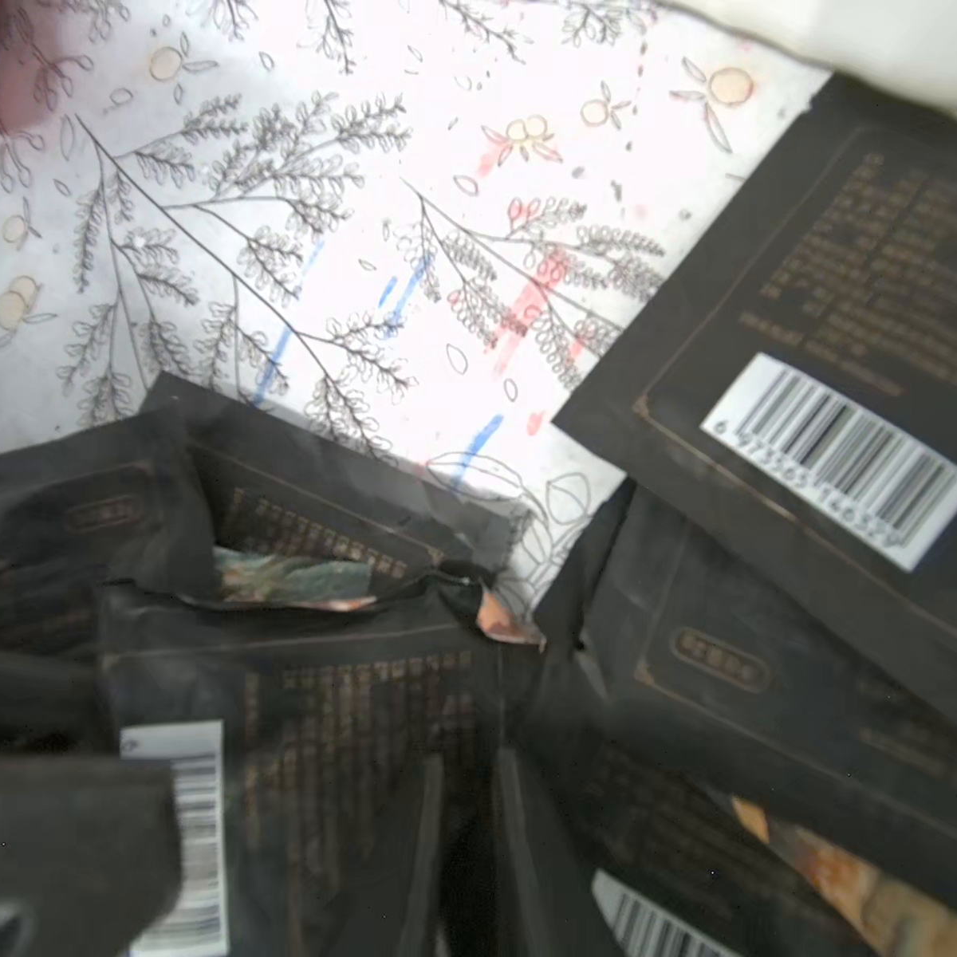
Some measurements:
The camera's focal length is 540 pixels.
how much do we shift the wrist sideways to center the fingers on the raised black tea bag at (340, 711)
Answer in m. 0.023 m left
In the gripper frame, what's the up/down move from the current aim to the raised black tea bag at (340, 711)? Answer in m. 0.011 m up
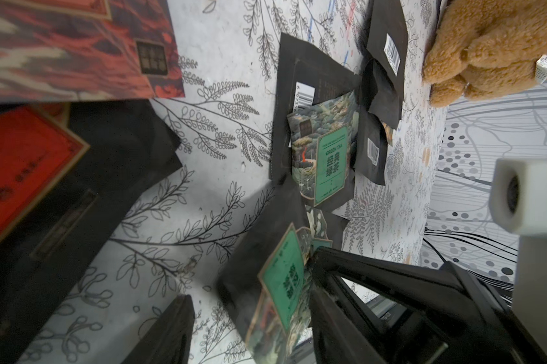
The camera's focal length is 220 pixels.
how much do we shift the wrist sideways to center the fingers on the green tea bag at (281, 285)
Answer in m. 0.019 m right
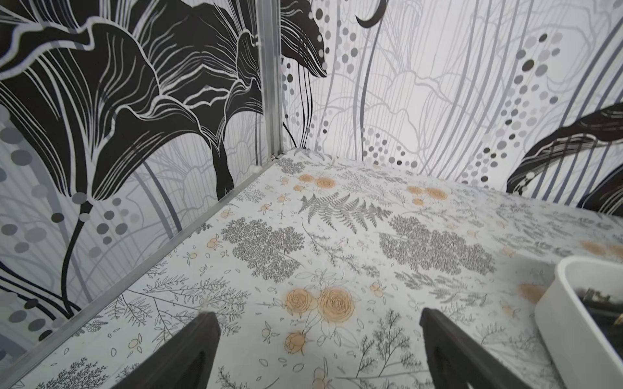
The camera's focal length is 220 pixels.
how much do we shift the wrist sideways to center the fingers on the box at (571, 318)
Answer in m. 0.204 m right
